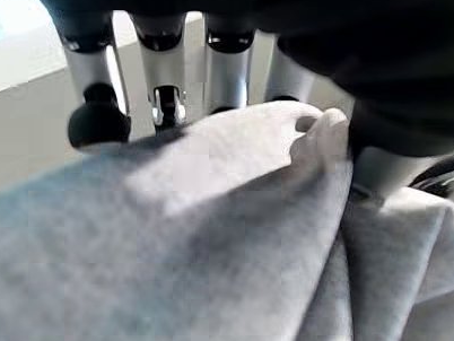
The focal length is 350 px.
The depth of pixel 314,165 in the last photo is 81 mm.
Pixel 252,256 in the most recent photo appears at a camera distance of 67 mm.
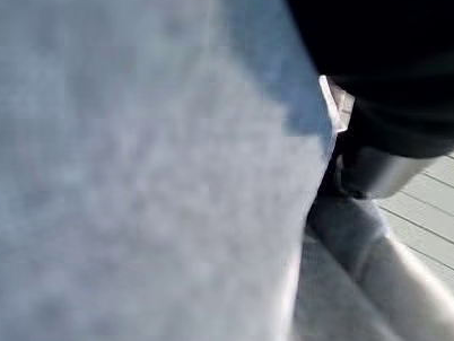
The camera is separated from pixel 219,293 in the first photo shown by 62 mm.
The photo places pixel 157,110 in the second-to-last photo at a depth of 149 mm.
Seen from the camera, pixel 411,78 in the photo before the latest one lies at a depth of 53 mm.
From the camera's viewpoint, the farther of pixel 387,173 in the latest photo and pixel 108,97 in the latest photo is pixel 387,173 in the latest photo.
